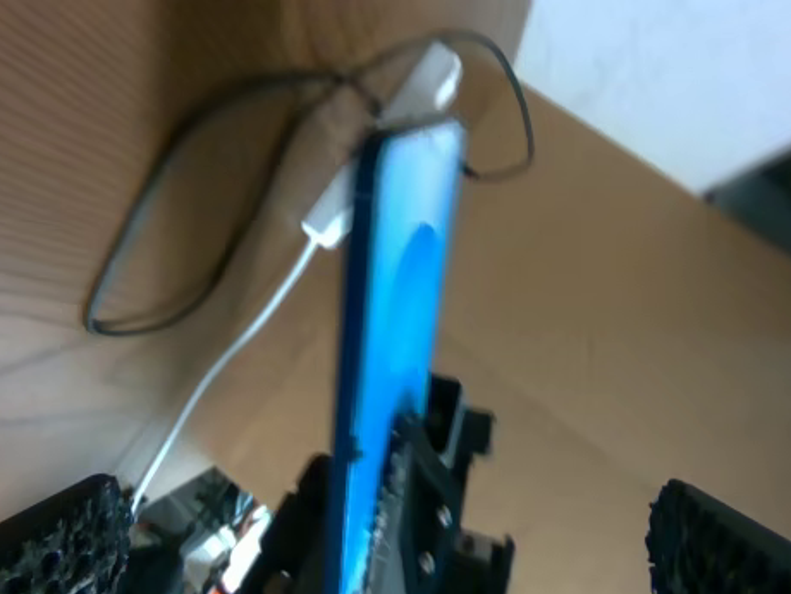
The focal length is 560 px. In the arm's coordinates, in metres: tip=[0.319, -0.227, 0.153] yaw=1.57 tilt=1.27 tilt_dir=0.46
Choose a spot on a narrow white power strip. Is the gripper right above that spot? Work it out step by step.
Narrow white power strip: pixel (422, 100)
Spot straight below the gripper: left of the image
Error right in the image ~ 0.219 m
Error up in the image ~ -0.370 m
Image right, in the arm's axes = (cos(yaw), sin(yaw)) = (cos(1.57), sin(1.57)) = (0.001, 1.000)
Image up, in the arm's axes = (-sin(yaw), cos(yaw)) = (-1.000, 0.001)
Move = error right * image right + error up * image up = 0.219 * (0.001, 1.000) + (-0.370) * (-1.000, 0.001) = (0.370, 0.219) m
Goal = tip + move = (0.319, -0.227) + (0.370, 0.219) = (0.689, -0.008) m
Length of the move = sqrt(0.370**2 + 0.219**2) = 0.430 m
Lined up (within 0.02 m)? 0.430 >= 0.02, so no
